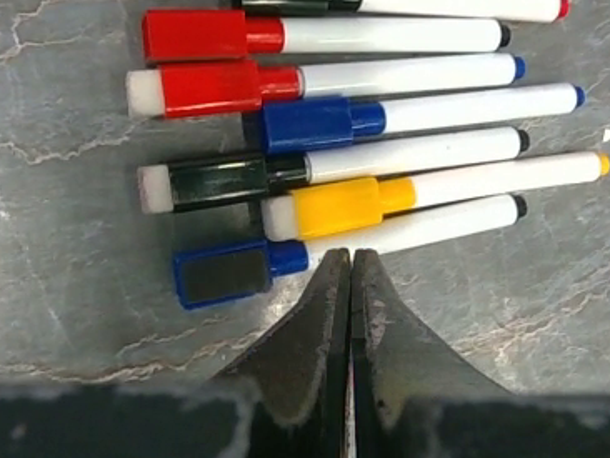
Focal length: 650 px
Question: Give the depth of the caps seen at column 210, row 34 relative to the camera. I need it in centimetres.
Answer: Its depth is about 15.4 centimetres.

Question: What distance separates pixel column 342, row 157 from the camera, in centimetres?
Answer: The depth is 16.9 centimetres.

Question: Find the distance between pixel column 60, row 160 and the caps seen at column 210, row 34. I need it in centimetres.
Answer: About 4.7 centimetres, straight-line.

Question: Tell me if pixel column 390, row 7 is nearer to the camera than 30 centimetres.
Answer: Yep

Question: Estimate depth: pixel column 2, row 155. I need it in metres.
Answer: Close to 0.155 metres.

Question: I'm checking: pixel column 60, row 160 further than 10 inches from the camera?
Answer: Nope

